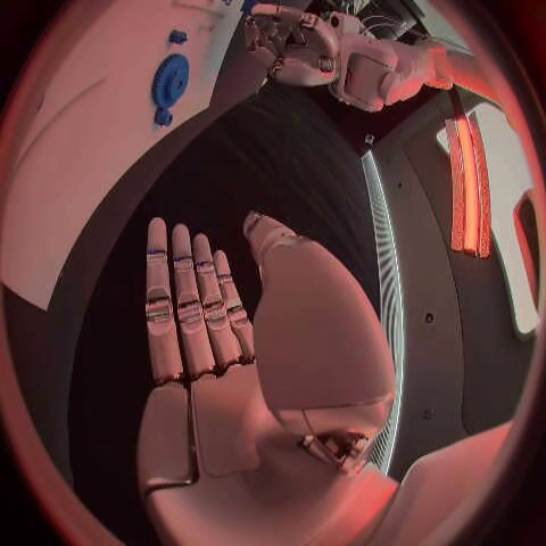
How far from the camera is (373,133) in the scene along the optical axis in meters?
1.789

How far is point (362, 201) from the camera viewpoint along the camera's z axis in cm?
156.9

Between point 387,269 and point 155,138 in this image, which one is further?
point 387,269

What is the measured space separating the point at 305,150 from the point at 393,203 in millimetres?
1333

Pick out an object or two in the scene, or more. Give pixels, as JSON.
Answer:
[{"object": "gear", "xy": [172, 83]}]

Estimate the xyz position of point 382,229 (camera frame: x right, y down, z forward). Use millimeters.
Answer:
(1352, -410, 1496)

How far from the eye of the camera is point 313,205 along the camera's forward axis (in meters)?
1.020

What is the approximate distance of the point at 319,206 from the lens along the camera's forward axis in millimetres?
1055

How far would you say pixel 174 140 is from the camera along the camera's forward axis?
23.3cm

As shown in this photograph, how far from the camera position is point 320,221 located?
1023 mm

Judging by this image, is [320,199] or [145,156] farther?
[320,199]

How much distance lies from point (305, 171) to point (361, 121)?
1.898 m

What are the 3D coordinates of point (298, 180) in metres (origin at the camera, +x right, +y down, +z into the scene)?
(0.210, -0.520, 0.995)

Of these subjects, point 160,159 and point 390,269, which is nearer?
point 160,159

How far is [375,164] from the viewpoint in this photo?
1866mm

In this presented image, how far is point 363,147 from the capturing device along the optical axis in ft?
6.674

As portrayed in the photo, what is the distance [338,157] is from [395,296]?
1390mm

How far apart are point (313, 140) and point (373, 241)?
109.4 cm
